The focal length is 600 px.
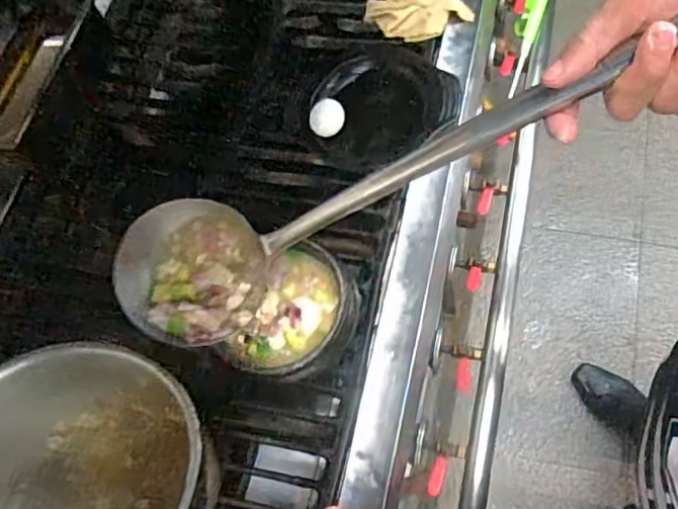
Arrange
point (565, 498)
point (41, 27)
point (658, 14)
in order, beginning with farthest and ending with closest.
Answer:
point (565, 498), point (41, 27), point (658, 14)

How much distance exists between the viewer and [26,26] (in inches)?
37.38

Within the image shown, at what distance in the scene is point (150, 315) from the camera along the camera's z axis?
559mm

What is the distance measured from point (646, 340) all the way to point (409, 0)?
0.97 metres

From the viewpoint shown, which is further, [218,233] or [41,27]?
[41,27]

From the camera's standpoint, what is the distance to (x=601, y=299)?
1.40 metres

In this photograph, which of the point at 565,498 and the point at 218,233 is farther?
the point at 565,498

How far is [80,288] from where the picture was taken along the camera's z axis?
3.297ft

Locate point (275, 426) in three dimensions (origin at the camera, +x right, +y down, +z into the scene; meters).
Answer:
(-0.063, 0.188, 0.666)

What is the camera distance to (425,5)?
828 millimetres

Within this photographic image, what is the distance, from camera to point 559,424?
1295mm

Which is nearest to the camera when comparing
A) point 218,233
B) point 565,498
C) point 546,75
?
point 546,75

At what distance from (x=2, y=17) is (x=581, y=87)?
864 millimetres

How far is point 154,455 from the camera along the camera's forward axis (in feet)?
2.02

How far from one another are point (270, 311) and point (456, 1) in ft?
1.65

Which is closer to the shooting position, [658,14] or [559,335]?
[658,14]

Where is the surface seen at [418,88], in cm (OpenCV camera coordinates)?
(10.8, -21.3, 78.0)

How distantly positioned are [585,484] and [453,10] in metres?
1.01

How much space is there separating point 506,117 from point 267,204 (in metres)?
0.46

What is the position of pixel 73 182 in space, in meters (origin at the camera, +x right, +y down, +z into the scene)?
(-0.380, -0.104, 0.975)

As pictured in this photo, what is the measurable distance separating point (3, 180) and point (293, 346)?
1.839 feet

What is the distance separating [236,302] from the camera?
560 millimetres

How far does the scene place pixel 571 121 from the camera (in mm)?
368
